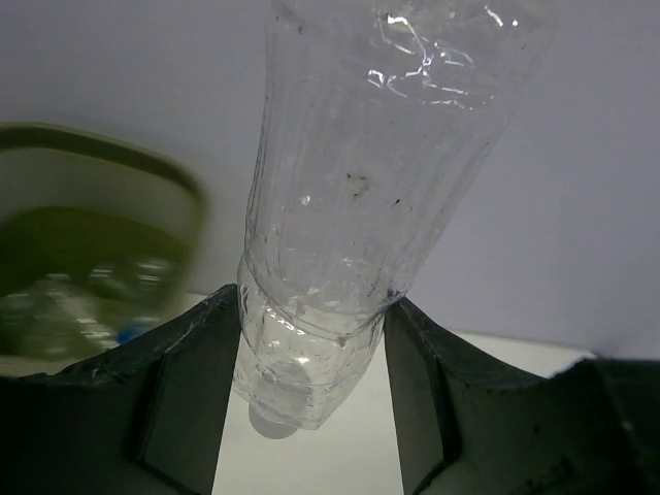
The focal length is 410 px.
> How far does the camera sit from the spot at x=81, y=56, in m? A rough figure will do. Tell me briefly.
Somewhere near 0.38 meters.
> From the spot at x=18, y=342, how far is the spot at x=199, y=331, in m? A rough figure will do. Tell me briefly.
Best guess: 0.56 meters.
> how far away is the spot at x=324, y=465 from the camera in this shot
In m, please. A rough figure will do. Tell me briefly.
That's 0.58 meters.
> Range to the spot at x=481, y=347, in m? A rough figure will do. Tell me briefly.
Estimated at 0.79 meters.
